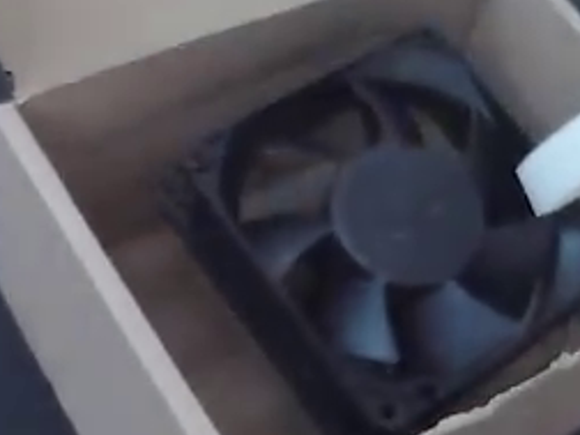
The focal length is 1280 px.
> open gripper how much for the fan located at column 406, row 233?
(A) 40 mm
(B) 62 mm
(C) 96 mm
C
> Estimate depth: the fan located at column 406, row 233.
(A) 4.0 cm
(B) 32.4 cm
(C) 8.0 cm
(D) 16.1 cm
B
